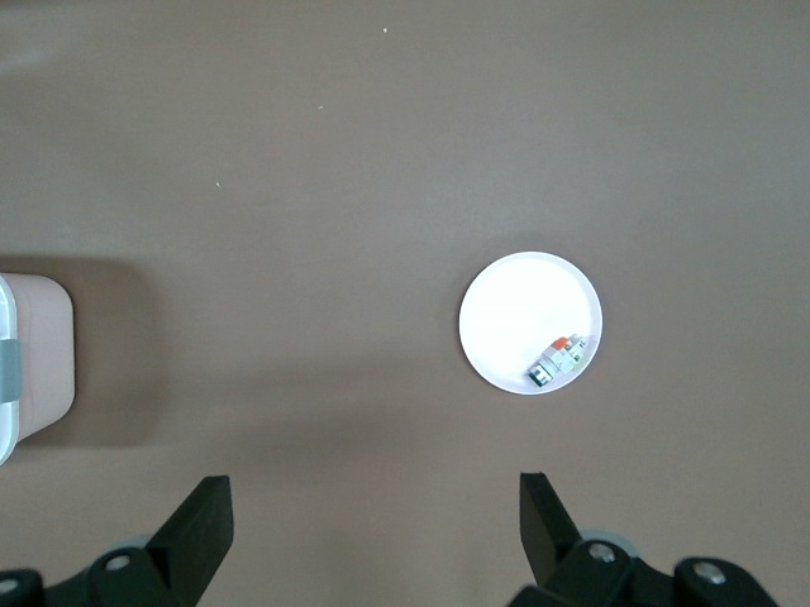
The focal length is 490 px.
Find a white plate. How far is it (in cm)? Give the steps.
Position in the image: (529, 300)
Opposite edges: (460, 323), (601, 323)
Span in the image = 601 - 460 = 141 px
Real span ~ 18.4 cm
Depth = focal length * real span / span in the image = 490 * 18.4 / 141 = 63.9 cm
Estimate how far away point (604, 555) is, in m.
0.102
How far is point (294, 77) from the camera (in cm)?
63.0
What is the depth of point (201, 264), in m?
0.645
